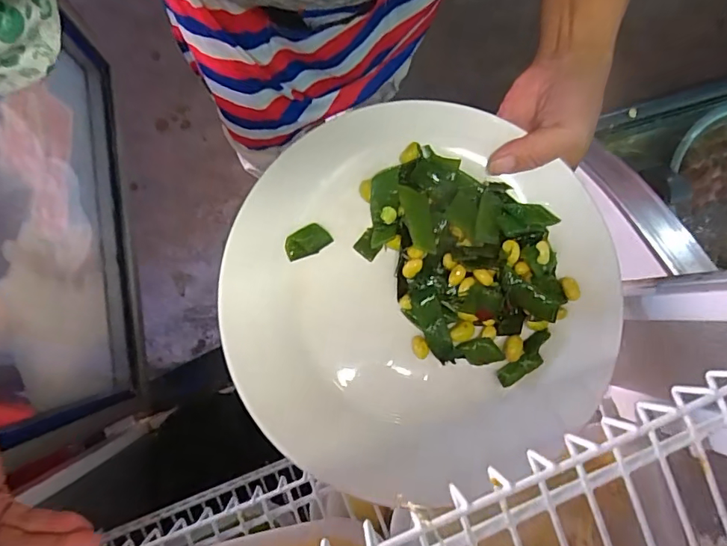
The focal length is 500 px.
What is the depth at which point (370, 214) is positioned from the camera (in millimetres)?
325

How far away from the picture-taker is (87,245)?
0.791 meters

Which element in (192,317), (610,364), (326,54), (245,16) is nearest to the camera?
(610,364)

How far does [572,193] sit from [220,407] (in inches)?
25.44

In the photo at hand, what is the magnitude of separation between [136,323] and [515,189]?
0.721 m

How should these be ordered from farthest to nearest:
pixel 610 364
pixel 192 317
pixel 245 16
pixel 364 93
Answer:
pixel 192 317
pixel 364 93
pixel 245 16
pixel 610 364

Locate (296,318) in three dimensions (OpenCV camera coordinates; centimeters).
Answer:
(-4.1, 2.8, 31.8)

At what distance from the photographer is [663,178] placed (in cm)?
60.9

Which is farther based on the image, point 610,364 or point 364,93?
point 364,93

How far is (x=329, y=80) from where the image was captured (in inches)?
27.97

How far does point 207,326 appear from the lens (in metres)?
1.163

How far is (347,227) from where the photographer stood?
1.068ft

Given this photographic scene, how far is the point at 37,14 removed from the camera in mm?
316

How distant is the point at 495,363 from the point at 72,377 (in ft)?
2.075

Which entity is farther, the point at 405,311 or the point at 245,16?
the point at 245,16

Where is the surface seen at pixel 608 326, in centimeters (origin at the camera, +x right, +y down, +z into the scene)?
(15.9, 3.5, 31.2)

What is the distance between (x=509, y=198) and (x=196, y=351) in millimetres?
986

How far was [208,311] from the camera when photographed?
1172 mm

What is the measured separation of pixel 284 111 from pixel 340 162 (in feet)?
1.487

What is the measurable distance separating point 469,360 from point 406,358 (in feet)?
0.132

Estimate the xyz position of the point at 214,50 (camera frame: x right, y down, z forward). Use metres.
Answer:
(-0.180, -0.272, 0.633)

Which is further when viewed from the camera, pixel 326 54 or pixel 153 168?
pixel 153 168

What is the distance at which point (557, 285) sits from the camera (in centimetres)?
31.6
